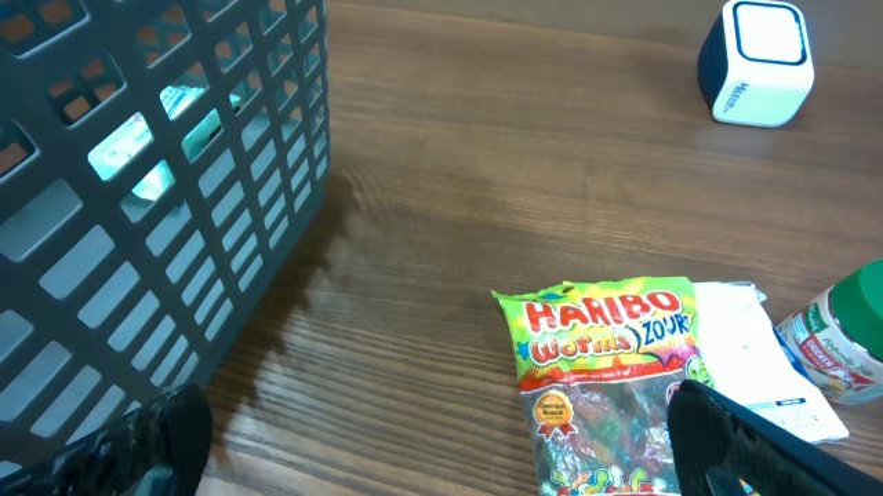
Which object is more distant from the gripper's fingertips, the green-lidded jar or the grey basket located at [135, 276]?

green-lidded jar

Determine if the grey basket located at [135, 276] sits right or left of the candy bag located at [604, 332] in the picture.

left

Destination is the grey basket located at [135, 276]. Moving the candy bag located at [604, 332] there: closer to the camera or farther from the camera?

closer

